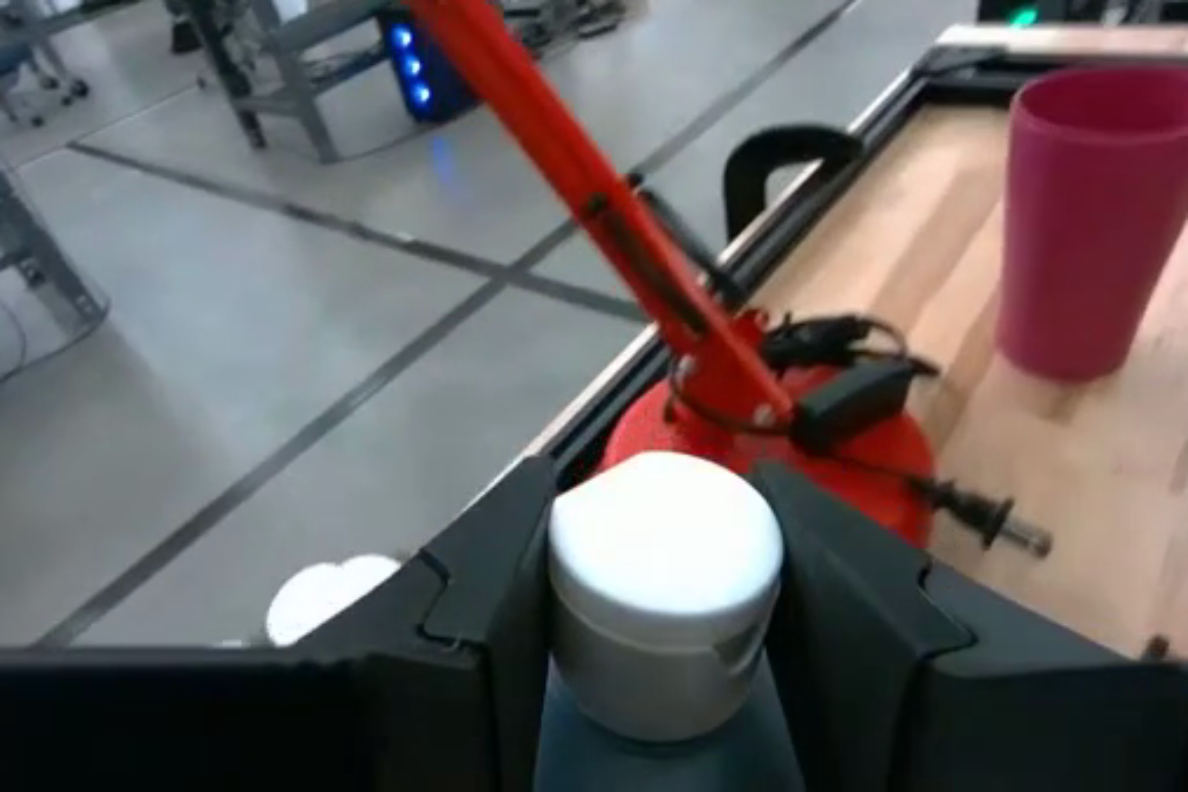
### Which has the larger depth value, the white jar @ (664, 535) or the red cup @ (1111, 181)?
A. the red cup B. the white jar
A

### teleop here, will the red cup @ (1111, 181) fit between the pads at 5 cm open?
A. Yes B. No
B

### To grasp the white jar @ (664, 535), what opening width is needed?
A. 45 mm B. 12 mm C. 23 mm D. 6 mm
C

